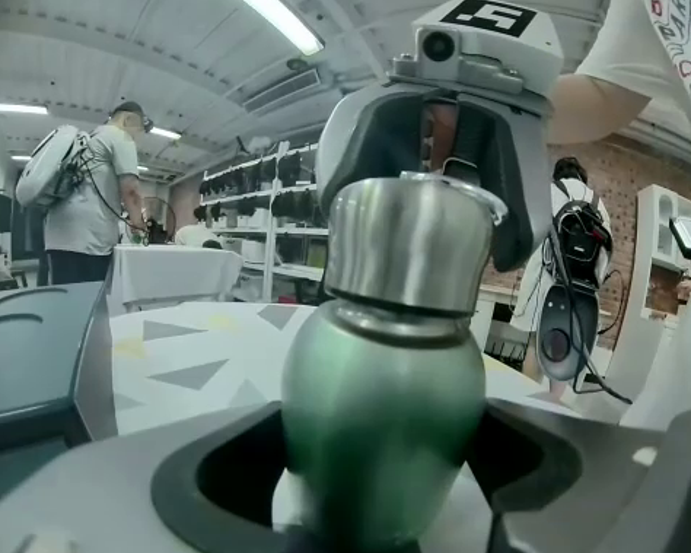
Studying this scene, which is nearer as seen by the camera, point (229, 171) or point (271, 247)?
point (271, 247)

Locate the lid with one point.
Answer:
[410, 242]

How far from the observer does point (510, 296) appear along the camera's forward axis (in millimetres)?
1344

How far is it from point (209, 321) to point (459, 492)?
37.4 centimetres

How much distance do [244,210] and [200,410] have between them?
2983 millimetres

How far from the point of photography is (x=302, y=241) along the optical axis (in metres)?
2.635

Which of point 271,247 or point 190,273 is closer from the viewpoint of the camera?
point 190,273

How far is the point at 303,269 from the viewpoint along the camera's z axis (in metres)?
2.397

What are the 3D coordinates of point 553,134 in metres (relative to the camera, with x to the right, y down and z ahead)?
(1.983, -1.487, 1.420)

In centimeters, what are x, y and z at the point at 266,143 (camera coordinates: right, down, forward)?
(-105.7, -172.1, 263.0)

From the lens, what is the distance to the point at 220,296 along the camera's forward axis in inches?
48.40

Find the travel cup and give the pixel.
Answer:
(381, 423)

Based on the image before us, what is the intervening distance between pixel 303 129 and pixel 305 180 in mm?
1345

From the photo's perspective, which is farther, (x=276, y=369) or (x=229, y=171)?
(x=229, y=171)

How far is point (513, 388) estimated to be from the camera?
0.186 m

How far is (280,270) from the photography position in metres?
2.440

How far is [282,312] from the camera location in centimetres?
40.7

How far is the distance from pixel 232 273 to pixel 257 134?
11.212ft

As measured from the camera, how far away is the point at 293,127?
9.741 ft
